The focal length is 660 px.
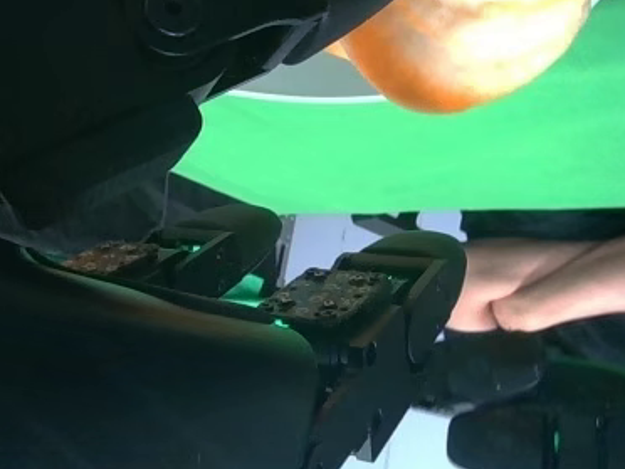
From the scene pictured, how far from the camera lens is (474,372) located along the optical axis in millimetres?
238

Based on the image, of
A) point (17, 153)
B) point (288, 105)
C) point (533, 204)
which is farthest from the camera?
point (533, 204)

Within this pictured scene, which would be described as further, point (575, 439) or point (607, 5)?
point (607, 5)

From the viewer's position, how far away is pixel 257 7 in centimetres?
8.3

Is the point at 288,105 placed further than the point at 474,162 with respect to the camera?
No

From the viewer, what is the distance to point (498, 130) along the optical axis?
484 millimetres

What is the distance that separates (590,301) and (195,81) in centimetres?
77.8

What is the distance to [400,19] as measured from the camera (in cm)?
13.7

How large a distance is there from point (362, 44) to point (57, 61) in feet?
0.283

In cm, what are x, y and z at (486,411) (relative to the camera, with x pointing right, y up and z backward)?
(6.2, -6.3, -23.7)

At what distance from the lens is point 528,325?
849mm

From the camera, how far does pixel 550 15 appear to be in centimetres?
13.5

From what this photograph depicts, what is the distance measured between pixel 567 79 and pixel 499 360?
0.227 meters

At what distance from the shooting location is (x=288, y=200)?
30.99 inches

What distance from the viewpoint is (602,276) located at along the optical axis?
757 millimetres

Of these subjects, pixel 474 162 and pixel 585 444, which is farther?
pixel 474 162

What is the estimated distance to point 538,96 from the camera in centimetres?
41.9

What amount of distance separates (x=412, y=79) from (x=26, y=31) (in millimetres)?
95

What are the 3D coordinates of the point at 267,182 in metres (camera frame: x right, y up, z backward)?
(-0.049, 0.058, -0.715)

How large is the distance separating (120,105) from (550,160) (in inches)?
19.68

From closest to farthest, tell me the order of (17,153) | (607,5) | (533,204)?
(17,153), (607,5), (533,204)

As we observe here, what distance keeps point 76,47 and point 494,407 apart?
0.204 metres

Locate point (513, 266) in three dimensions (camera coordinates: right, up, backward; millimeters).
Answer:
(265, -41, -859)
